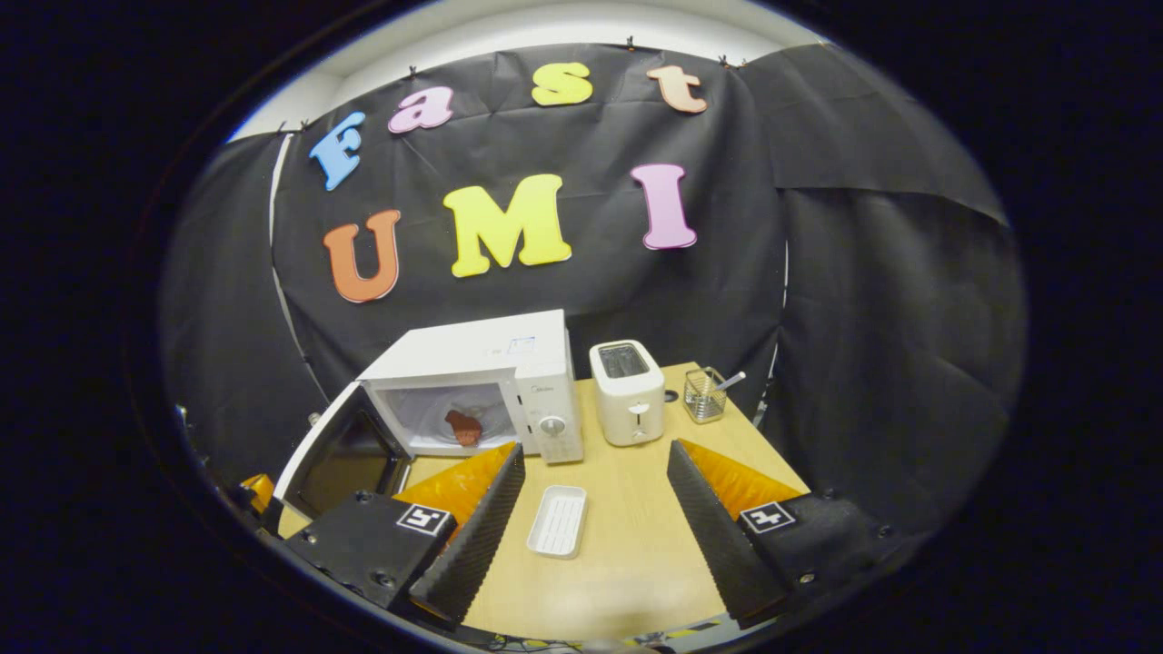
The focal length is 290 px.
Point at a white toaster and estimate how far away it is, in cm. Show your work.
Position in the image: (628, 375)
Opposite edges: (597, 397), (663, 386)
Span in pixels = sqrt((663 - 597)^2 + (397 - 386)^2) = 67 px
Actual span: about 12.5 cm
Depth = focal length * actual span / span in pixels = 290 * 12.5 / 67 = 54.1 cm
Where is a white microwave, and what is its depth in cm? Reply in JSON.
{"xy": [486, 369], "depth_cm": 43.1}
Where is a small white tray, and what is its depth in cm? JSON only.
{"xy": [555, 534], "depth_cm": 34.9}
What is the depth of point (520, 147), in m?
0.680
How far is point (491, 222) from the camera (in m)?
0.769
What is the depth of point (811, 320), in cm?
76.4
